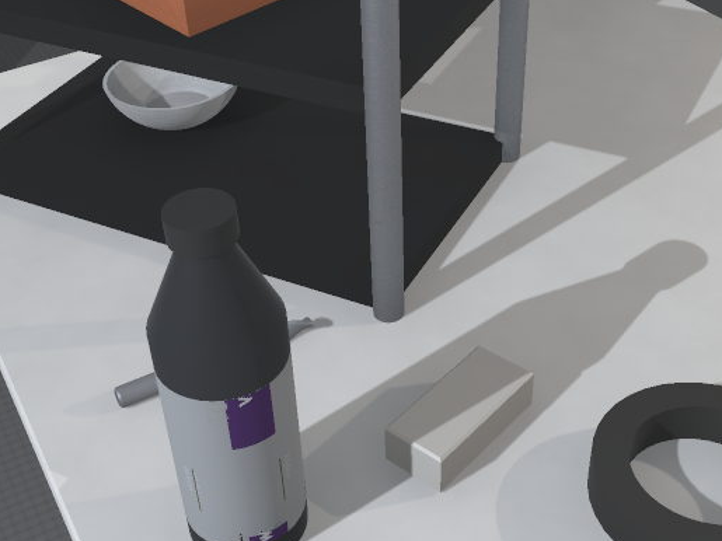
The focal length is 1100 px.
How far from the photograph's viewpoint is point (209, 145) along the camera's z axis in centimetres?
80.4

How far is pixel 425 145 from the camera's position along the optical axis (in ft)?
2.595

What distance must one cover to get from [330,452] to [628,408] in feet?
0.515

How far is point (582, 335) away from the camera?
0.651 meters

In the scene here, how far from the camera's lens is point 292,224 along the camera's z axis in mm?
721

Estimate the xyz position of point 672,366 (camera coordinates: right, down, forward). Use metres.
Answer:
(0.175, 0.054, 0.628)

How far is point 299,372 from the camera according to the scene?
636mm

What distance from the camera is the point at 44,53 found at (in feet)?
9.101

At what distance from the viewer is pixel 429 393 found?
58.3cm

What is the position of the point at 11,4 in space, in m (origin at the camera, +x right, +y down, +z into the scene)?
(-0.219, -0.167, 0.686)

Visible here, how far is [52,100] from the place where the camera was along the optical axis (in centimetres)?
86.7

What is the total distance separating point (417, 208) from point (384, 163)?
0.452 ft

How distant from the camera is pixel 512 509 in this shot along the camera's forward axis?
55.2 centimetres

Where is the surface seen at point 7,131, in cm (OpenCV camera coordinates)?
(-27.0, -10.7, 83.3)
